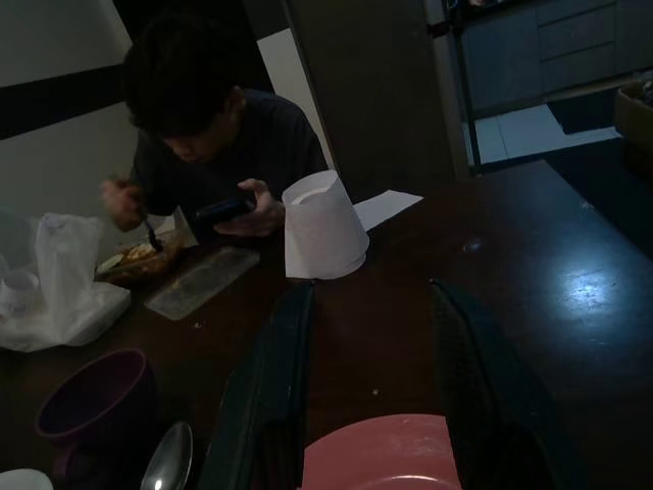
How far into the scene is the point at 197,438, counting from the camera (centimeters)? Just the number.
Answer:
34.9
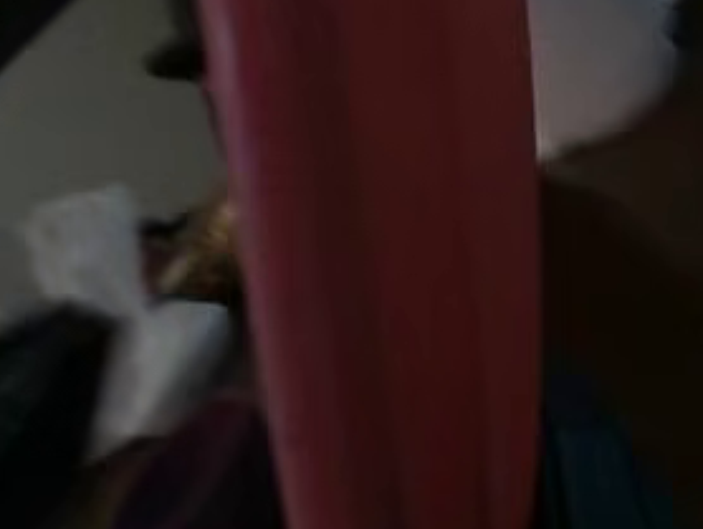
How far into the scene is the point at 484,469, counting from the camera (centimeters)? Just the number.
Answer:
6.7
